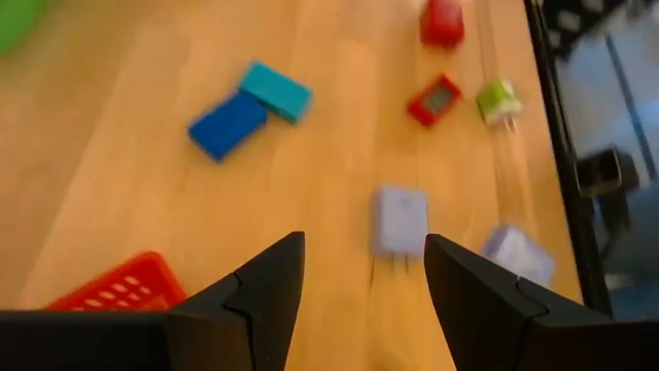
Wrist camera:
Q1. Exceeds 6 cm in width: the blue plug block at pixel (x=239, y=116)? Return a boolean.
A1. False

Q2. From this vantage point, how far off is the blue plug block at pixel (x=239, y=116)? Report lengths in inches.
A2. 11.1 in.

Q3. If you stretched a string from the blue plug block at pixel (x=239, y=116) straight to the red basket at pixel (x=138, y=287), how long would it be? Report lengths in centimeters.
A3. Close to 14.9 cm.

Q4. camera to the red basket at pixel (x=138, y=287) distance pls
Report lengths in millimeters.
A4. About 207 mm.

